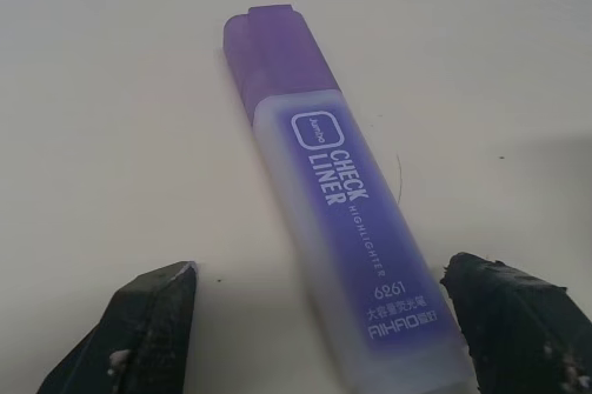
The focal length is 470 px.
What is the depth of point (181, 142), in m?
0.122
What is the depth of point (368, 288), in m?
0.091
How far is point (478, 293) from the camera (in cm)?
8.9
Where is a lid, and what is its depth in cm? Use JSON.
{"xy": [273, 55], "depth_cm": 12.2}
